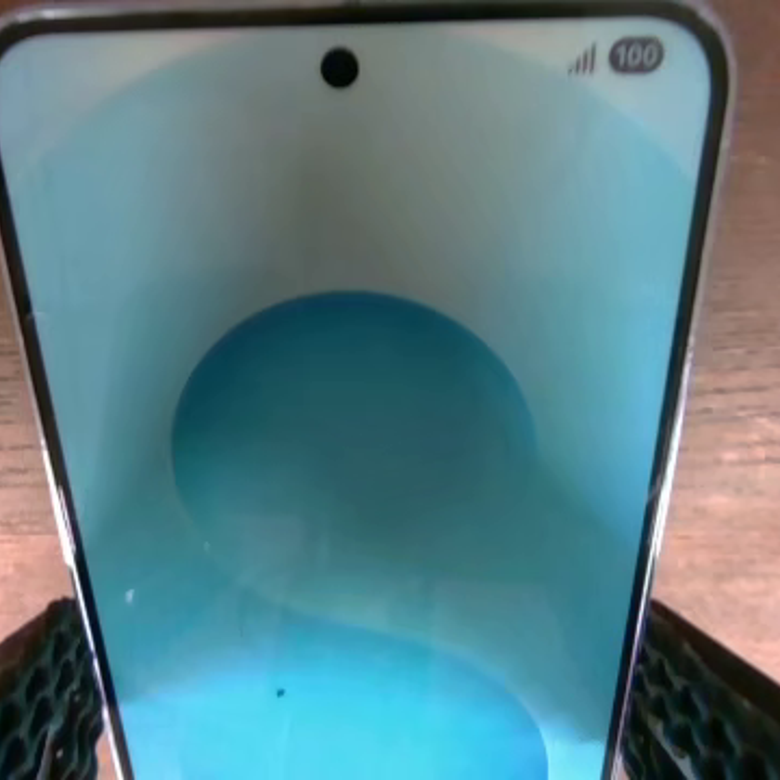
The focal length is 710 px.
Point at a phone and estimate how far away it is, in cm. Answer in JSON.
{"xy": [354, 206], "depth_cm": 7.1}
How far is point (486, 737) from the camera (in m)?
0.09
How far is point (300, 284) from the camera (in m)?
0.07
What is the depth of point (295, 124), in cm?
6.8
